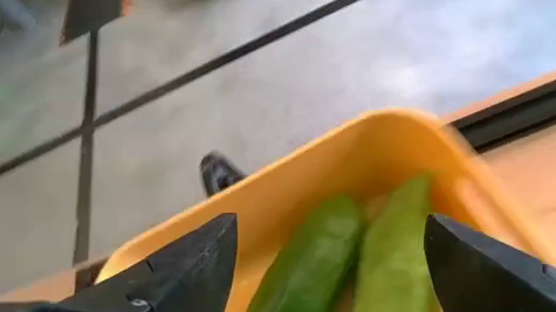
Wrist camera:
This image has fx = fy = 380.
Let me know whether the yellow basket @ (391, 151) is farther from the camera than 0.3 meters. (yes/no)

No.

closer one? the spot at (170, 230) / the spot at (67, 84)

That would be the spot at (170, 230).

Range to the spot at (263, 156)?

Roughly 1.36 meters.

Depth to the spot at (263, 269), please.

Maybe 0.24 meters.

Between the spot at (493, 39) and the spot at (197, 0), which is at greater depth?

The farther one is the spot at (197, 0).

Tell me how far into the scene the spot at (430, 42) sits, measured from the camera.

The camera is 1.33 meters from the spot at (430, 42).

Report the point-to-point distance between the yellow basket @ (391, 151) and the spot at (430, 42).

1.29 meters or so.

How far do you reckon the spot at (197, 0) is from the spot at (67, 84)?

Estimated: 0.85 meters.

